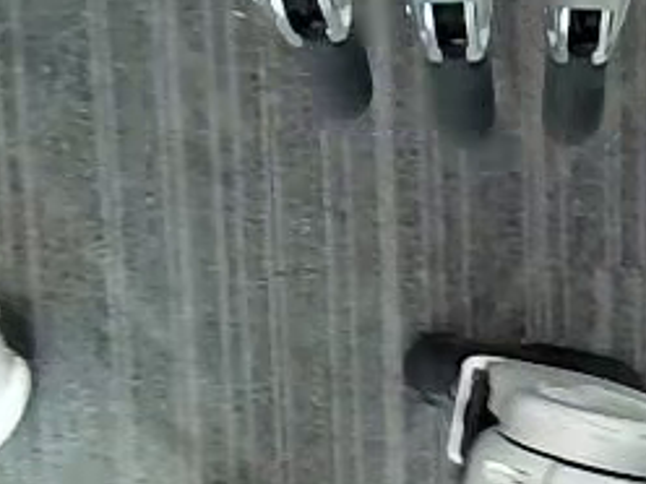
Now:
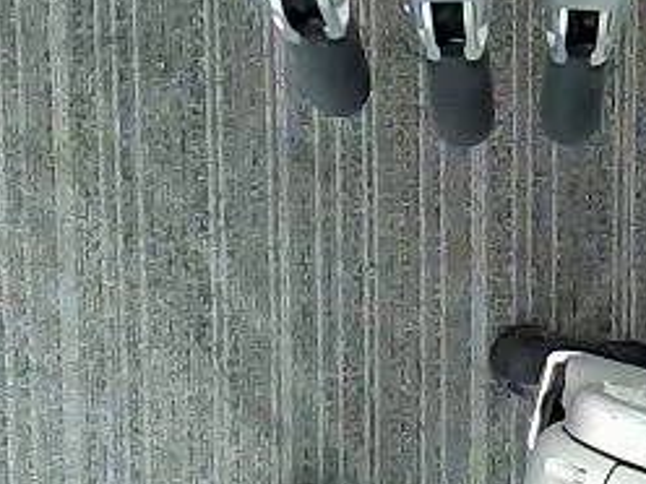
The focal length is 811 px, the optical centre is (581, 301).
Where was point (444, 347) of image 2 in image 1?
[355, 355]
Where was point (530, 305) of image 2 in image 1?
[443, 310]
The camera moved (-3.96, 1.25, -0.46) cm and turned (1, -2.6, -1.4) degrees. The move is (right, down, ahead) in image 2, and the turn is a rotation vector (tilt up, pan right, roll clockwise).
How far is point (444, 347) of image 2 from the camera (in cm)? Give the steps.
In image 1: (355, 355)
Lens distortion: small
With the camera's turn undone = (355, 355) rotated by (-1, 2.6, 1.4) degrees = (393, 363)
Shift in x = 393 - 444 = -51 px
Pixels from centre = 393 - 581 = -188 px
Depth = (focal length · move right - pixels from centre · move ahead) / shift = (811 · (-3.96) - (-188) · (-0.46)) / (-51) = (-3211.56 - 86.48) / (-51) = -3298.04 / (-51) = 64.7 cm
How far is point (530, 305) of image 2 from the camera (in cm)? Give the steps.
In image 1: (443, 310)
Lens distortion: small
With the camera's turn undone = (443, 310) rotated by (-1, 2.6, 1.4) degrees = (480, 321)
Shift in x = 480 - 530 = -50 px
Pixels from centre = 480 - 581 = -101 px
Depth = (focal length · move right - pixels from centre · move ahead) / shift = (811 · (-3.96) - (-101) · (-0.46)) / (-50) = (-3211.56 - 46.46) / (-50) = -3258.02 / (-50) = 65.2 cm
